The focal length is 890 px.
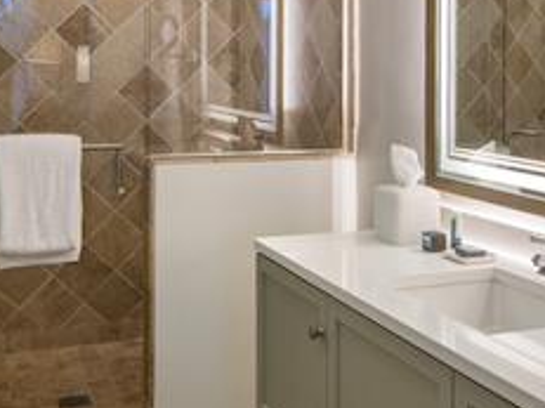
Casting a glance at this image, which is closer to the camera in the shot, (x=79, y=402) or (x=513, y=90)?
(x=513, y=90)

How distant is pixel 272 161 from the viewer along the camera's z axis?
3.03 metres

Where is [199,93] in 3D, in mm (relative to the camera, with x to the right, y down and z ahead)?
(-248, -378, 2997)

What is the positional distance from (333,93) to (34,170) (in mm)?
1052

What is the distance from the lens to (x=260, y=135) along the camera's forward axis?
121 inches

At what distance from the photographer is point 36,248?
117 inches

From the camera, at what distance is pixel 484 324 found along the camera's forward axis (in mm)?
2162

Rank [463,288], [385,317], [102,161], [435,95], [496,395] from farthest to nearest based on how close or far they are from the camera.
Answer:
[102,161] → [435,95] → [463,288] → [385,317] → [496,395]

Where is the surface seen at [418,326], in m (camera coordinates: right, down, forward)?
(0.27, 0.22, 1.69)

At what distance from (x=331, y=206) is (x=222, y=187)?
412mm

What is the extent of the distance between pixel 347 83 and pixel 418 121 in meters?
0.47

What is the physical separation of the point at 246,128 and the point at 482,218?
0.98 m

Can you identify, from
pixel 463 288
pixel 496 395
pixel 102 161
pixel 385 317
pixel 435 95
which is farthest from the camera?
pixel 102 161

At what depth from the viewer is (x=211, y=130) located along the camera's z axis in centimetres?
300

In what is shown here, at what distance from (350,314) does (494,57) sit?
826 mm

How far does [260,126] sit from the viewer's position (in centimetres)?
307

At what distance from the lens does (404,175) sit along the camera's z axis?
8.14 ft

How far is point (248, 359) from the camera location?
10.0 ft

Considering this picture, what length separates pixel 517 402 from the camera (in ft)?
4.59

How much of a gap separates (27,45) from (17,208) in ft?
1.75

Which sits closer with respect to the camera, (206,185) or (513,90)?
(513,90)

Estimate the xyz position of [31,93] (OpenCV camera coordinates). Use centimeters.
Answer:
(-80, -37, 293)

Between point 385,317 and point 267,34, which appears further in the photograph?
point 267,34
